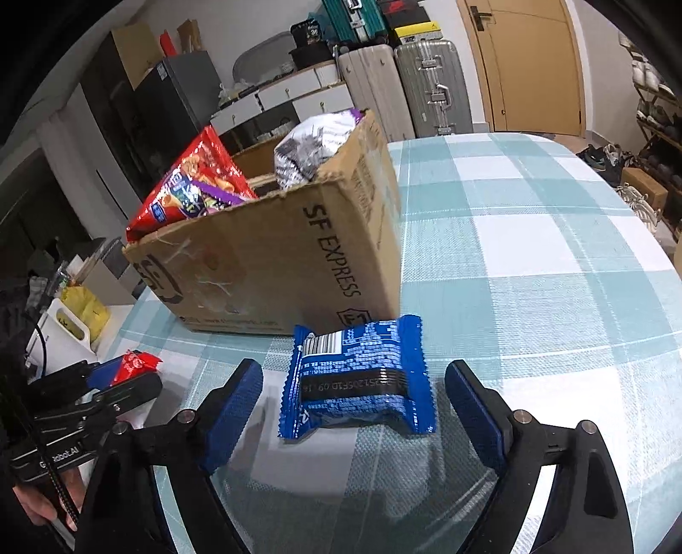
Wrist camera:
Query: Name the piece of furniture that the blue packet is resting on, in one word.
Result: Table
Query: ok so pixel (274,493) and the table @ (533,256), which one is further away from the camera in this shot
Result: the table @ (533,256)
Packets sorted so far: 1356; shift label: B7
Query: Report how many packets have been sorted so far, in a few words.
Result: 1356 packets
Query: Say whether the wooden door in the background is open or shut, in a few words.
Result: It is shut.
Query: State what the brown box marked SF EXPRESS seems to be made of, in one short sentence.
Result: The box seems to be made of cardboard.
